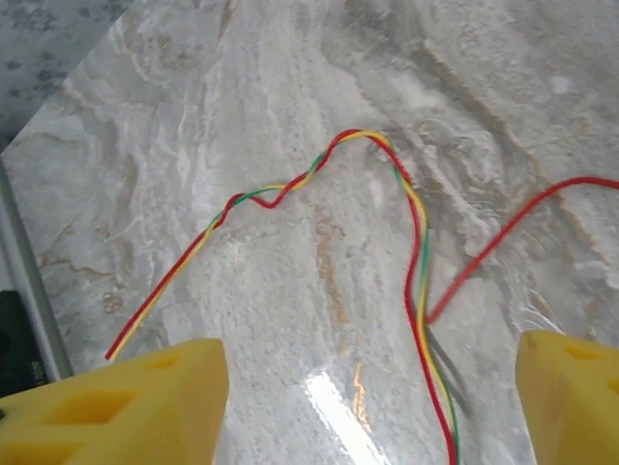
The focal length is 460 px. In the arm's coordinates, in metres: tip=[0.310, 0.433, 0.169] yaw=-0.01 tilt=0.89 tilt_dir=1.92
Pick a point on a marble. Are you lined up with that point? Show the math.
Marble: pixel (531, 43)
Spot straight below the gripper: (495, 357)
Gap right in the image ≈ 0.039 m
Gap up in the image ≈ 0.163 m
Image right, in the arm's axes = (cos(yaw), sin(yaw)) = (cos(-0.01), sin(-0.01)) = (1.000, -0.010)
Image up, in the arm's axes = (-sin(yaw), cos(yaw)) = (0.010, 1.000)
Move = gap right · image right + gap up · image up = 0.039 · (1.000, -0.010) + 0.163 · (0.010, 1.000) = (0.041, 0.163) m
New position = tip + move = (0.310, 0.433) + (0.041, 0.163) = (0.351, 0.596) m
Length of the move = √(0.041² + 0.163²) = 0.168 m
Lined up (within 0.02 m)? 0.168 ≥ 0.02, so no
